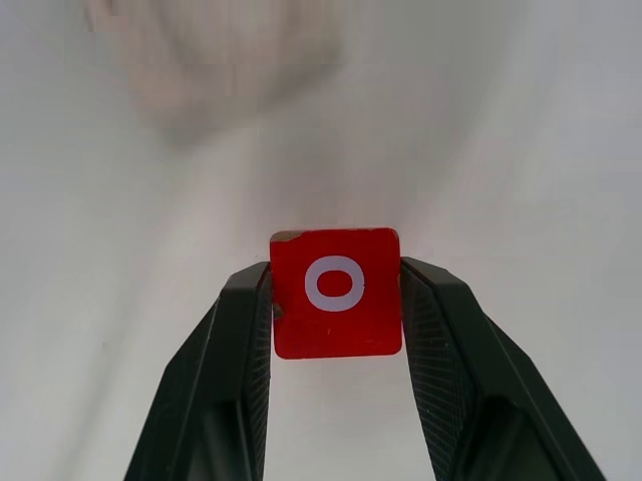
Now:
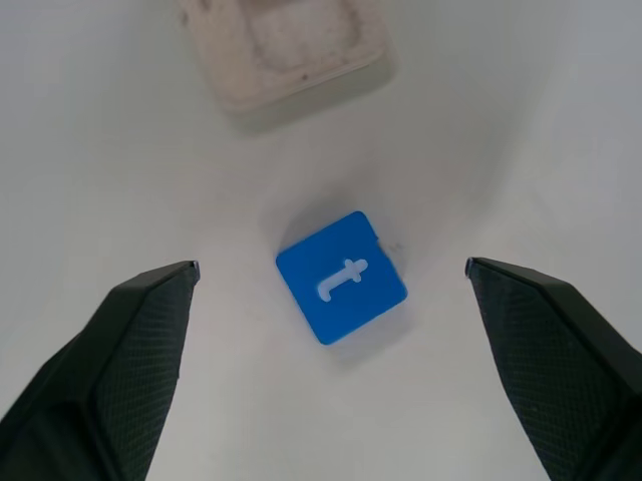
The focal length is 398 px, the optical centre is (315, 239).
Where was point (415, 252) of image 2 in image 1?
hidden
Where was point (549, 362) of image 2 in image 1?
on the gripper
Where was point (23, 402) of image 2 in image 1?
on the gripper
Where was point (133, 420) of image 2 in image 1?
on the gripper
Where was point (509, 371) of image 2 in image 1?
on the gripper
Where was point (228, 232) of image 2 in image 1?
hidden
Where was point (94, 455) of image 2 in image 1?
on the gripper
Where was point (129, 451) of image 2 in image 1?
on the gripper
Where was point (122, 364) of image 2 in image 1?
on the gripper
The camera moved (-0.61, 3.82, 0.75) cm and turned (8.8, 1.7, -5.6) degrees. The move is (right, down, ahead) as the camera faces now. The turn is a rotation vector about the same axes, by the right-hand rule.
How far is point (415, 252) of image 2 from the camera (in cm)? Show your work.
In image 1: hidden, so can't triangulate
Estimated depth: about 13.9 cm
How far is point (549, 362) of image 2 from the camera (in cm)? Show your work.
In image 1: it moves with the camera, so can't triangulate
Estimated depth: about 7.0 cm
